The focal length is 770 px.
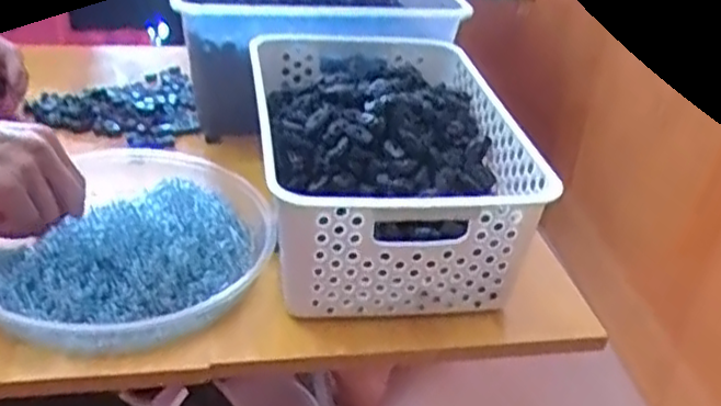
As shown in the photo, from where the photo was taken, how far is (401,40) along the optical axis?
755 mm

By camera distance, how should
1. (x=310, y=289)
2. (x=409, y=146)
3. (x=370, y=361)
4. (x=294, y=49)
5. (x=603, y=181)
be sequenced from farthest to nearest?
(x=603, y=181) → (x=370, y=361) → (x=294, y=49) → (x=409, y=146) → (x=310, y=289)

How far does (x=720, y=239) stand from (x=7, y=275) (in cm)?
88.8

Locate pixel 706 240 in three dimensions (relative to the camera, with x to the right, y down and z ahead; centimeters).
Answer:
(48.0, 5.3, 106.9)

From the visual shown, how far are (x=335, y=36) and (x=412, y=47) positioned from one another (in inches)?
3.17

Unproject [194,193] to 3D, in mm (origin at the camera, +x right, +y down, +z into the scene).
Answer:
(-128, -7, 594)

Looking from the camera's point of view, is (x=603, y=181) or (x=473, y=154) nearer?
(x=473, y=154)

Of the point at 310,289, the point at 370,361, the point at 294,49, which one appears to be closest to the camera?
the point at 310,289

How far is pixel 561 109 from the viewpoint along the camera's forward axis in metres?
1.702

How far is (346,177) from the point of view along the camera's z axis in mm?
594

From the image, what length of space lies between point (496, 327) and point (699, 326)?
64.5 centimetres

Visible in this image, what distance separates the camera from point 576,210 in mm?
1413

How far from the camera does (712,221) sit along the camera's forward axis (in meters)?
1.051

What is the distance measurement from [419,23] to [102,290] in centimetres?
41.2

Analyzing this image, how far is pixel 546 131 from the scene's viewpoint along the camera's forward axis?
170.5cm

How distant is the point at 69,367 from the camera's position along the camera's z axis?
498mm

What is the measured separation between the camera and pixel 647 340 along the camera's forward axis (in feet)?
4.030

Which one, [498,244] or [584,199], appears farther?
[584,199]

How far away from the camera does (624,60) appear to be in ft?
4.177

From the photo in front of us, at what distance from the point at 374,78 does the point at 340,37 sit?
0.245 feet

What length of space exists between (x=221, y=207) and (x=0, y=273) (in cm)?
16.6

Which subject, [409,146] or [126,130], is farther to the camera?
[126,130]

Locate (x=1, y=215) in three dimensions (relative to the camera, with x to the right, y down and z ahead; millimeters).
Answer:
(-248, 9, 532)
